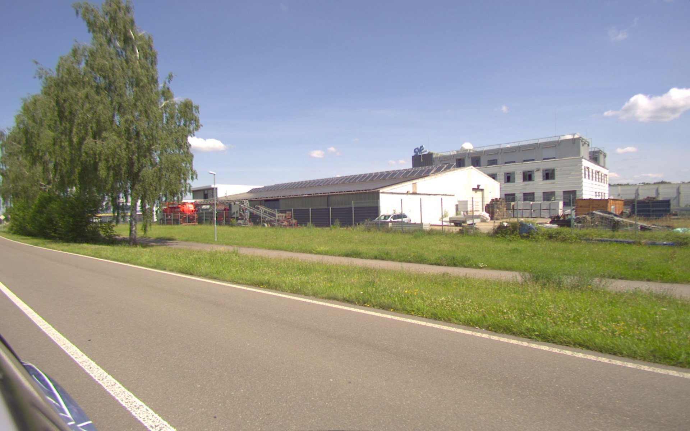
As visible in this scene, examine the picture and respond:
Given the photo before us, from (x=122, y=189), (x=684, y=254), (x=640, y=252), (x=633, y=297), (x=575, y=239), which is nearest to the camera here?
(x=633, y=297)

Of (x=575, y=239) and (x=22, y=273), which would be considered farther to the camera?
(x=575, y=239)

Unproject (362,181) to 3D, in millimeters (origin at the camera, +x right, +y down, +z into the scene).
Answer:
(3025, -4166, 47640)

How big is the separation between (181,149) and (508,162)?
186 feet

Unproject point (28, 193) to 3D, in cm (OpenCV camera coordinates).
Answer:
(-3241, -213, 3738)

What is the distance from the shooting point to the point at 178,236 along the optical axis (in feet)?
107

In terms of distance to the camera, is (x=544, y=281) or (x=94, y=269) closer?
(x=544, y=281)

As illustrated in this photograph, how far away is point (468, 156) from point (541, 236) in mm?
53503

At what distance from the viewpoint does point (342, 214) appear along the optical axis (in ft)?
116

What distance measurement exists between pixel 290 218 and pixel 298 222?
248 inches

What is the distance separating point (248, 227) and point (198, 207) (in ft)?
55.0

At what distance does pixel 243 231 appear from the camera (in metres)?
35.8

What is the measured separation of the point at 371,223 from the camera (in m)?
27.1

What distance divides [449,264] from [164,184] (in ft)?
55.6

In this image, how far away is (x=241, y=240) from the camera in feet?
91.3

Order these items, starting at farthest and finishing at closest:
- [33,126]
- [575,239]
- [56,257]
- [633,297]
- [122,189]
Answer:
[33,126]
[122,189]
[575,239]
[56,257]
[633,297]

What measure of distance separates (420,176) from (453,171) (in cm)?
454

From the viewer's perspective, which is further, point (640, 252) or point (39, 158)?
point (39, 158)

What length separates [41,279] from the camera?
31.7ft

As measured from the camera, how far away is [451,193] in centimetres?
4265

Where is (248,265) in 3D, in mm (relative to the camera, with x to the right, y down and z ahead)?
(-2707, 1460, 10586)

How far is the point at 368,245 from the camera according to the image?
22.0 meters

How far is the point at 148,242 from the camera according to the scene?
91.9 feet
